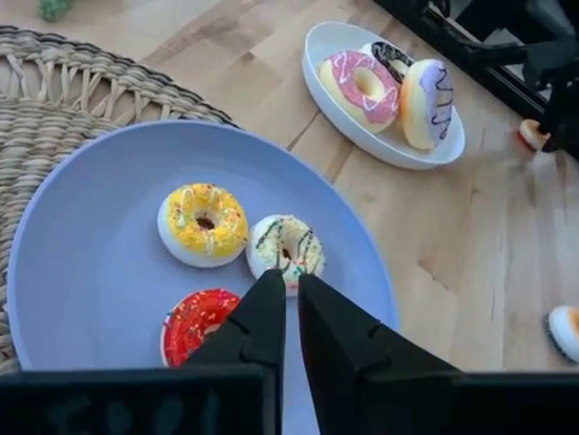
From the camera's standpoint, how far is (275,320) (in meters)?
0.07

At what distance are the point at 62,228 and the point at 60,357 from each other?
57 millimetres

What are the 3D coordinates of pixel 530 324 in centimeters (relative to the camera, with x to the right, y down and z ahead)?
(20.1, 9.0, 34.1)

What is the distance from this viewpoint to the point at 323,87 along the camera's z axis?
34.3 cm

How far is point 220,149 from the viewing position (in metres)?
0.24

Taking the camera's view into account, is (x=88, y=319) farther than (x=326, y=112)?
No

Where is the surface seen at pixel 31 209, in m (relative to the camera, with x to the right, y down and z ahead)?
(-0.110, -0.003, 0.157)

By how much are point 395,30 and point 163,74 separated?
15.90 inches

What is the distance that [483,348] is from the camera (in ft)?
0.97

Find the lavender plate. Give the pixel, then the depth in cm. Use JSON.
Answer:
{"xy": [77, 266], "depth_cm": 17.2}

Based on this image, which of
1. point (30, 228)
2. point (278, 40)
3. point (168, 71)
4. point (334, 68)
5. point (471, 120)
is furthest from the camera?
point (471, 120)

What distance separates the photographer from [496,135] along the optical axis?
1.741 ft

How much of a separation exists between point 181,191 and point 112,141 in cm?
4.4

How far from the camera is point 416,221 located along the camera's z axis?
1.121 feet

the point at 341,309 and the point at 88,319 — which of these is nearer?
the point at 341,309

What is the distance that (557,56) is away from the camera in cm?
45.3

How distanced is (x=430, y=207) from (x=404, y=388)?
33.6 cm

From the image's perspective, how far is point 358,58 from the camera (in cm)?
36.9
